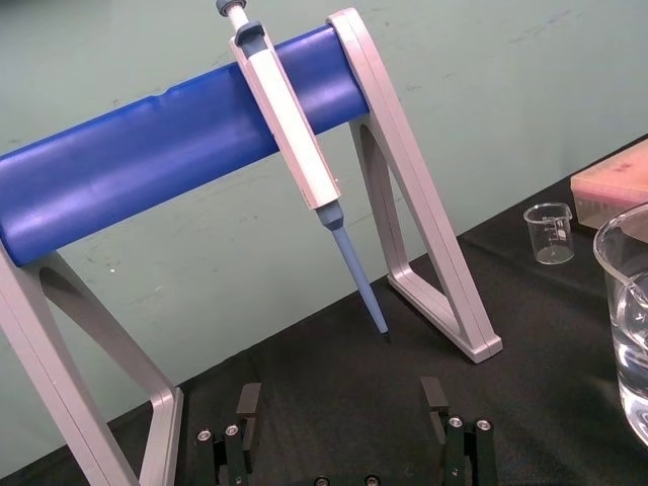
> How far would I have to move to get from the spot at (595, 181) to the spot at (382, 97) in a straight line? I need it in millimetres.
204
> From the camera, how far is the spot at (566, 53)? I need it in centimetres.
77.7
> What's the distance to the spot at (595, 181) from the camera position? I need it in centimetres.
33.4
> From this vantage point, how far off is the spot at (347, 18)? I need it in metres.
0.270
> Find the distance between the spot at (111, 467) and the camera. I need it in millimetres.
251
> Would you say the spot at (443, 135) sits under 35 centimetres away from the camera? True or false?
False.
